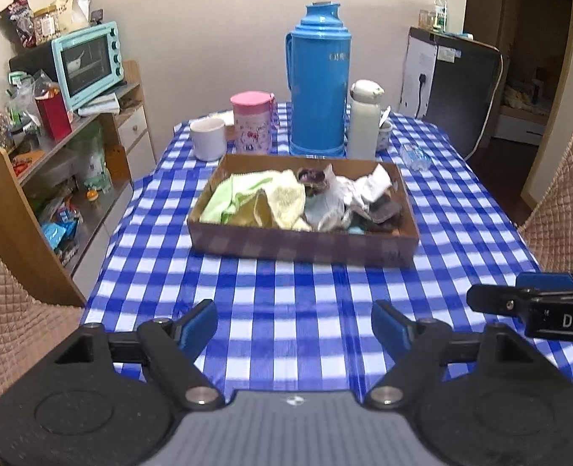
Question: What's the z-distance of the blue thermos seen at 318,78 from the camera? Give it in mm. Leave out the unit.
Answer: 582

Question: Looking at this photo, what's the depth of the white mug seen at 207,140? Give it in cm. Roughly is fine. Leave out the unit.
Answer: 67

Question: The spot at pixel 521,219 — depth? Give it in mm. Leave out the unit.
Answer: 1734

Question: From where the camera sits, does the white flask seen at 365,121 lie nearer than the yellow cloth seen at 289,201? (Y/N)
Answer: N

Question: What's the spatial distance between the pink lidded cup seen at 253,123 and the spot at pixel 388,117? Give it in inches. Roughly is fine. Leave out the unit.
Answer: 20

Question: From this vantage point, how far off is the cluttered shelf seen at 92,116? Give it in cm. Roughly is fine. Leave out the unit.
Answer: 91

